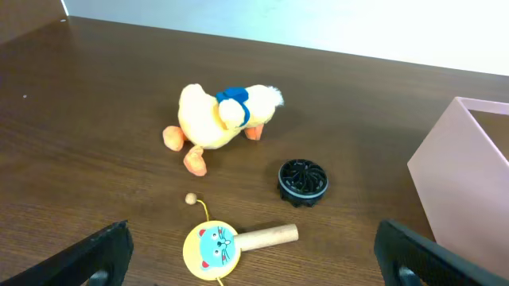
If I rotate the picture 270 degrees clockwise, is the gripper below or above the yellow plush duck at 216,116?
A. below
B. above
B
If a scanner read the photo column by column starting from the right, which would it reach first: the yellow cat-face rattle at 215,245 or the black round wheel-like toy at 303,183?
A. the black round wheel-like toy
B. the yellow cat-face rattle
A
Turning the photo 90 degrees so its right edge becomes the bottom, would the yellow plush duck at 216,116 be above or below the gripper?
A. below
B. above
B
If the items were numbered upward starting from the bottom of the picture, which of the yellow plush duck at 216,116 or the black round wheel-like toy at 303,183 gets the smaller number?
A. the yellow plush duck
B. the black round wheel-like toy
B
